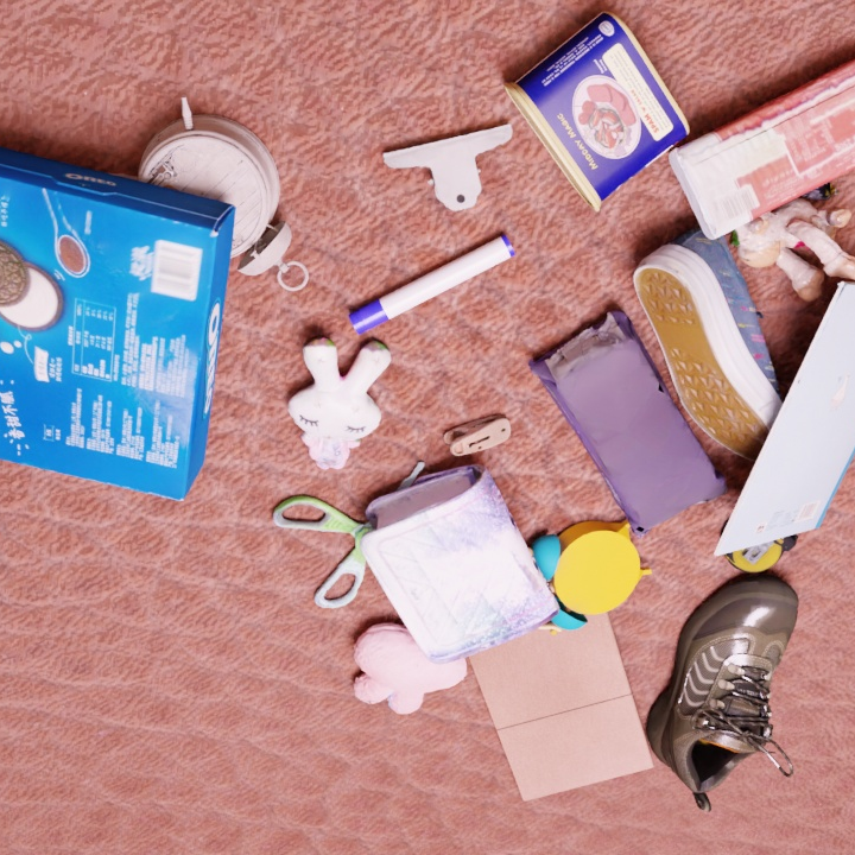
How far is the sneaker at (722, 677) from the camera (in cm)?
104.9
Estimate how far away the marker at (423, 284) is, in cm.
87.9
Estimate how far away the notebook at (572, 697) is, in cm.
109.1
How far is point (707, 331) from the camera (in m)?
0.886
